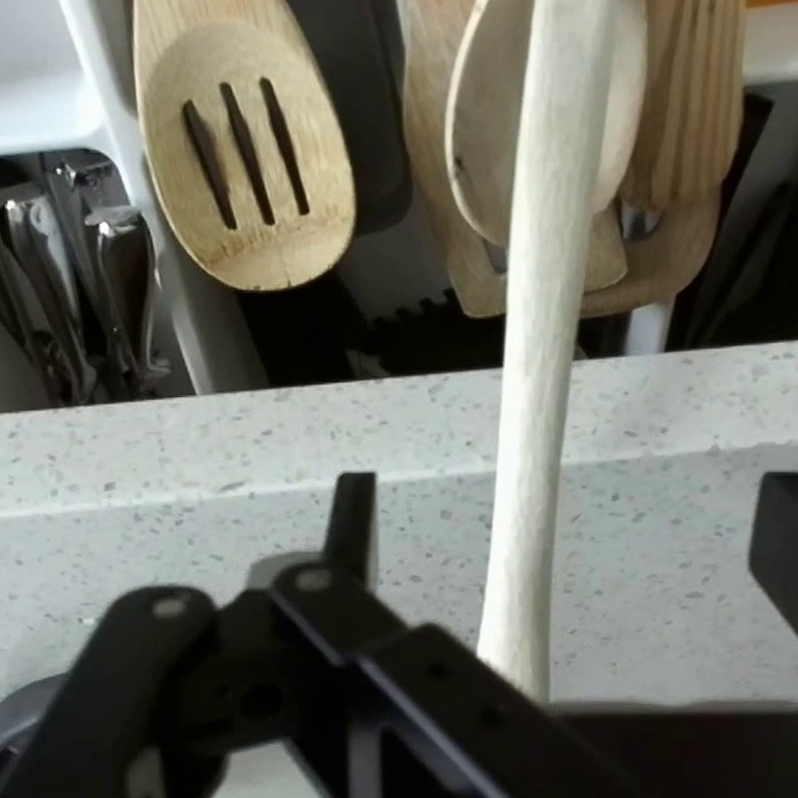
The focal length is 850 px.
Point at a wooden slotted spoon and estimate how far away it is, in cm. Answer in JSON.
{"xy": [248, 248], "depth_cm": 26.5}
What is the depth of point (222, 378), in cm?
35.1
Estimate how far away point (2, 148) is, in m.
0.265
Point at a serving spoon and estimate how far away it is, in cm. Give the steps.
Location: (537, 349)
Opposite edges: (504, 343), (573, 350)
Span in the image = √((573 - 504)² + (350 - 343)²) = 69 px
Real span ≈ 1.6 cm
Distance from the camera = focal length · real span / span in the image = 850 · 1.6 / 69 = 19.7 cm
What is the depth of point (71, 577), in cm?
24.5
